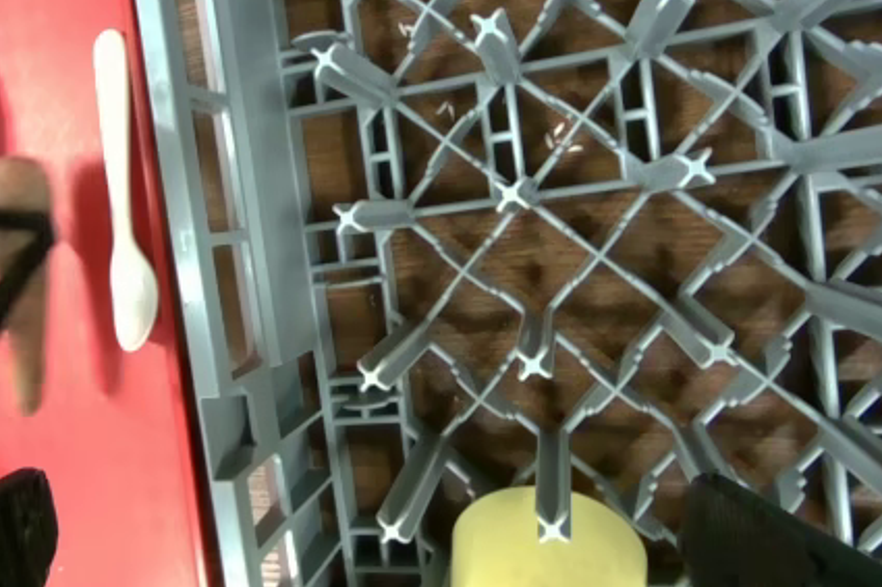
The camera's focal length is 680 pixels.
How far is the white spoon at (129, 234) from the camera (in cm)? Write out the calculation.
Actual size ≈ 15.8 cm
Endpoints: (111, 29), (140, 345)
Size in pixels = sqrt((140 - 111)^2 + (345 - 29)^2) = 317 px
Depth = focal length * actual size / size in pixels = 680 * 15.8 / 317 = 33.9 cm
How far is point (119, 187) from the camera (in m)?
0.33
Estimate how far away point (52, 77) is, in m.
0.35
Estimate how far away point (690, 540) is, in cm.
9.3
